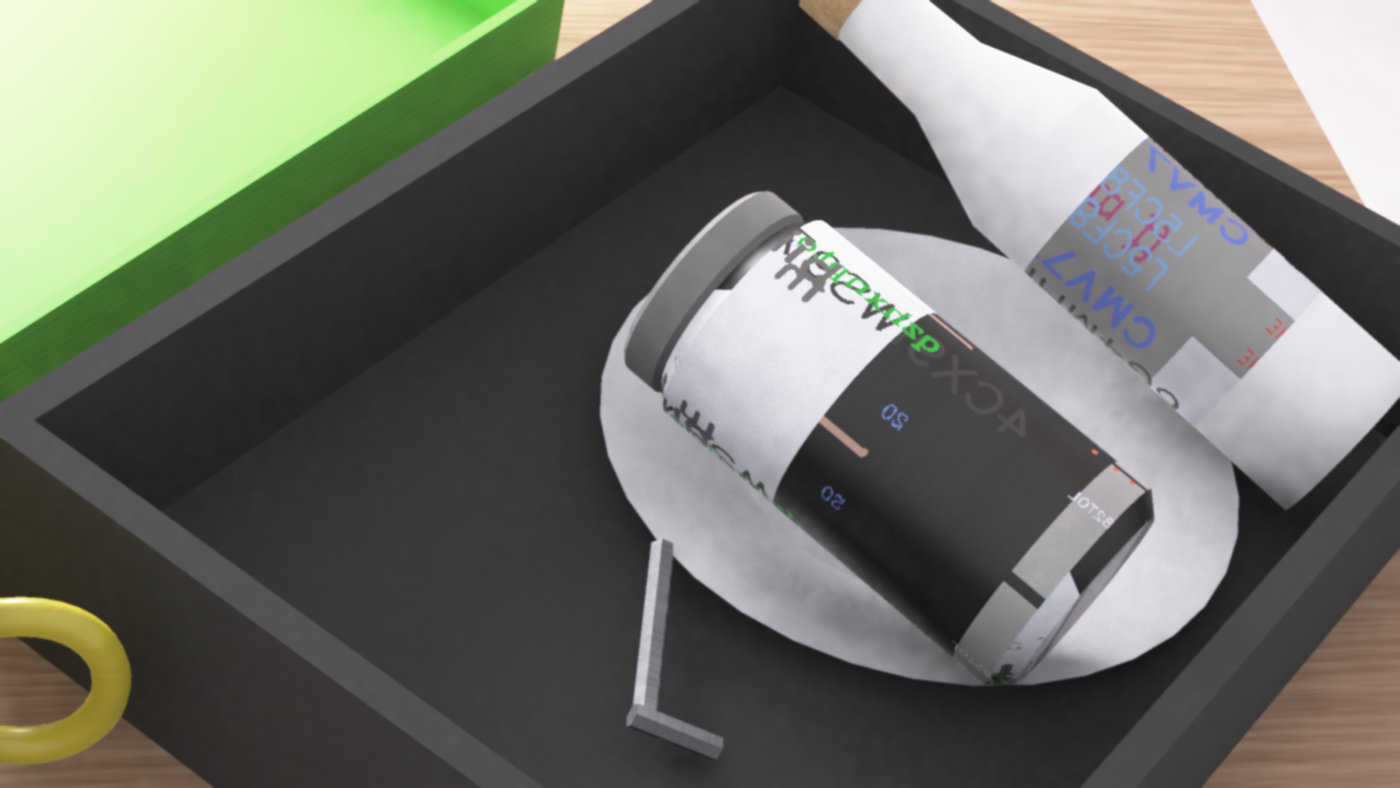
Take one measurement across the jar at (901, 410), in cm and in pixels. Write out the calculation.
Actual size ≈ 7.3 cm
Opposite edges: (802, 529), (963, 336)
Size in pixels = √((963 − 802)² + (529 − 336)²) = 251 px
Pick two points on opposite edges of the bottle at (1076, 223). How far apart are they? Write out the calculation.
Actual size ≈ 5.9 cm
Opposite edges: (1029, 276), (1152, 141)
Size in pixels = √((1152 − 1029)² + (276 − 141)²) = 183 px
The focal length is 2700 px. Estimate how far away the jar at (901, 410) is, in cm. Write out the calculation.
Distance from the camera = focal length × actual size ÷ size in pixels = 2700 × 7.3 ÷ 251 = 78.5 cm
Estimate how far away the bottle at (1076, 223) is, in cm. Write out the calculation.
Distance from the camera = focal length × actual size ÷ size in pixels = 2700 × 5.9 ÷ 183 = 87.0 cm
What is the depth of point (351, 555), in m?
0.812
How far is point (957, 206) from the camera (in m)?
0.991
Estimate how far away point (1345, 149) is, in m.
2.308
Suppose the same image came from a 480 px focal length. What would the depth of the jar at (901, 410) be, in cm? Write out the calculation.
Distance from the camera = focal length × actual size ÷ size in pixels = 480 × 7.3 ÷ 251 = 14.0 cm
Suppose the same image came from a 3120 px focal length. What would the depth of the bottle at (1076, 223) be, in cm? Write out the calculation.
Distance from the camera = focal length × actual size ÷ size in pixels = 3120 × 5.9 ÷ 183 = 100.6 cm
